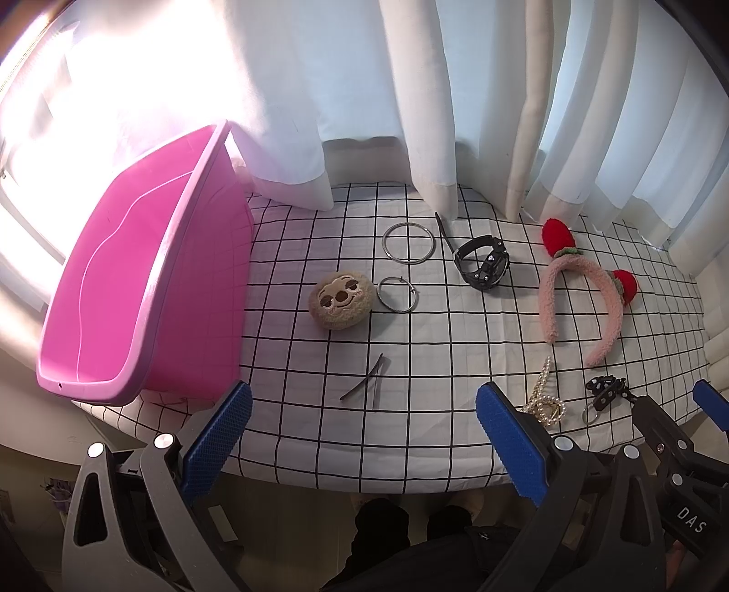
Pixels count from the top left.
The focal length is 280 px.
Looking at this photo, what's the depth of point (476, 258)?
Estimated at 360 millimetres.
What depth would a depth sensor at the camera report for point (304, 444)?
275 millimetres, roughly.
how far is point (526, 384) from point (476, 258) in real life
It comes to 180 millimetres.
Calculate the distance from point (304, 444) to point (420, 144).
Around 376 millimetres.
